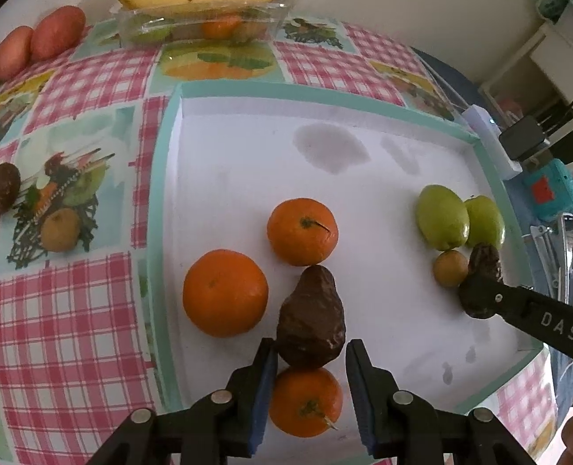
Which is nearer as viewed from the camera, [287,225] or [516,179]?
[287,225]

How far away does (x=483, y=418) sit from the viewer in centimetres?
4.7

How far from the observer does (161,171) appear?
13.1cm

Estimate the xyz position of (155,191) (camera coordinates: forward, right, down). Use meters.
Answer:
(0.123, -0.064, -0.022)

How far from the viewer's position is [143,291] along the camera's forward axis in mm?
129

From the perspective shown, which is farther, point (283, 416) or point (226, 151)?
point (226, 151)

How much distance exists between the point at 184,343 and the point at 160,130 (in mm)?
113

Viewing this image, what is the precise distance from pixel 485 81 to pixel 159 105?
2.202ft

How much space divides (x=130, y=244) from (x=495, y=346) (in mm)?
286

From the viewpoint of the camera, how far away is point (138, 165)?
15.8 centimetres

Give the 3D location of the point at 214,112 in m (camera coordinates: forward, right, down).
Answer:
(0.179, -0.053, -0.088)

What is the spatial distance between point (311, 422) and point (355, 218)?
0.126 metres

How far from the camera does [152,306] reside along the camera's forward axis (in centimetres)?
10.0

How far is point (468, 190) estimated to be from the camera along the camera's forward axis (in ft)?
0.757

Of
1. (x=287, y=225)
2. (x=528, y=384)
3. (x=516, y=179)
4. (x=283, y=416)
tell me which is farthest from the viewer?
(x=516, y=179)

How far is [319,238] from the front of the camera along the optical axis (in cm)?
13.0

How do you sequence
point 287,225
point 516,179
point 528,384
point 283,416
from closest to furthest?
point 283,416 < point 287,225 < point 528,384 < point 516,179

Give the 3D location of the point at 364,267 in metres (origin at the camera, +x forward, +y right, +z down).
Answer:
(0.163, 0.048, 0.021)

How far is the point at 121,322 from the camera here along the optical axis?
0.119 metres

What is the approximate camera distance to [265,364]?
9.0cm

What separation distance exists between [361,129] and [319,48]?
0.509 ft

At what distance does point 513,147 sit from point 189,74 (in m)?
0.382
